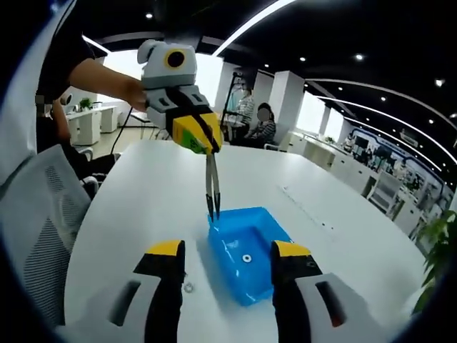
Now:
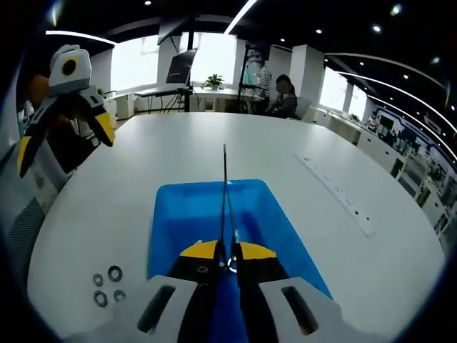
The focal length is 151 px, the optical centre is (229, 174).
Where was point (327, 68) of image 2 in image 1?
[306, 93]
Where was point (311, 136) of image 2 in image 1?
[289, 167]
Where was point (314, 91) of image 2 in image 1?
[292, 115]
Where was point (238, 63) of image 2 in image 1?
[222, 86]
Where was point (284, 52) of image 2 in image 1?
[266, 77]
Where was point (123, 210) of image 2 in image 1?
[168, 231]
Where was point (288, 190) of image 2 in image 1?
[275, 213]
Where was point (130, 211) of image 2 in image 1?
[174, 232]
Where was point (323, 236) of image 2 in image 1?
[301, 241]
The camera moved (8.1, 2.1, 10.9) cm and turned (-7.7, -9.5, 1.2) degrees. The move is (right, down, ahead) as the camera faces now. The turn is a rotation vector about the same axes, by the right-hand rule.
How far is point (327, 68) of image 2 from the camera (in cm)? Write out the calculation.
In image 1: (306, 93)
Lens distortion: too large to triangulate
Depth ≈ 323.3 cm
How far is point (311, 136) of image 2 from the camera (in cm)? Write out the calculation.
In image 1: (289, 167)
Lens distortion: too large to triangulate
Depth ≈ 57.7 cm
